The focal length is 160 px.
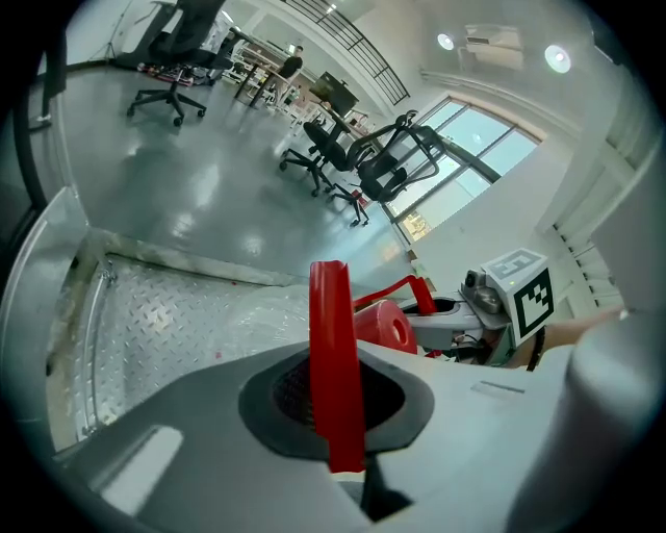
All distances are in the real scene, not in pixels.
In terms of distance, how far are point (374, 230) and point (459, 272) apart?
1843 millimetres

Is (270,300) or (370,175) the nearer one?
(270,300)

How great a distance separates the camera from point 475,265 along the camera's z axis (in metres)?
2.202

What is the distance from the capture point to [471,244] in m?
2.288

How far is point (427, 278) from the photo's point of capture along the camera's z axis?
2793mm

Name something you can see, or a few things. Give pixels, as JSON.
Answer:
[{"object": "floor", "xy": [187, 176]}, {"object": "cart deck", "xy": [176, 323]}, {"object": "red handle", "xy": [331, 311]}]

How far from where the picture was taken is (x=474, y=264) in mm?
2218

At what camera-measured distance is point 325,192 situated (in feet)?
5.334

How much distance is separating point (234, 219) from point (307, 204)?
65.6 cm

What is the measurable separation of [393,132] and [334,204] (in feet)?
2.930

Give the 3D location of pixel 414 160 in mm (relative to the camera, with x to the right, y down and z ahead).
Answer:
(2364, -2865, 3714)

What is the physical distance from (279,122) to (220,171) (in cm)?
273.7

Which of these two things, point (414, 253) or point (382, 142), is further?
point (414, 253)

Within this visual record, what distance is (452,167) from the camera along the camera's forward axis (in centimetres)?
295.3

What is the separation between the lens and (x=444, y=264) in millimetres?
2600

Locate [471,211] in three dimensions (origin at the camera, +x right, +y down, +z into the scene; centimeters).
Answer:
(269.0, -95.0, 234.3)

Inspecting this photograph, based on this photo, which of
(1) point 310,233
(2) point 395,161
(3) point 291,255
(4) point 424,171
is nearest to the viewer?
(3) point 291,255

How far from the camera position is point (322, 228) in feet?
3.698
